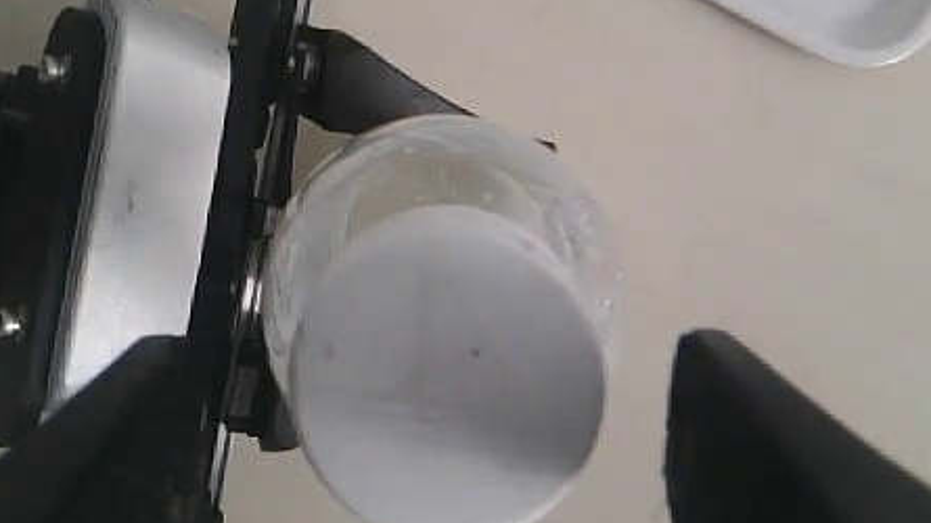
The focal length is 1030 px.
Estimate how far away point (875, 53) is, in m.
0.365
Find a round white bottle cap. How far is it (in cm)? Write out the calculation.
Pixel: (450, 362)
Edges: (308, 453), (578, 307)
Apparent span = √((578 − 308)² + (453 − 307)²) = 307 px
Real span ≈ 3.7 cm
Distance from the camera = focal length × real span / apparent span = 1030 × 3.7 / 307 = 12.4 cm
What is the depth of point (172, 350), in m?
0.110
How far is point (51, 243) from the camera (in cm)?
18.6
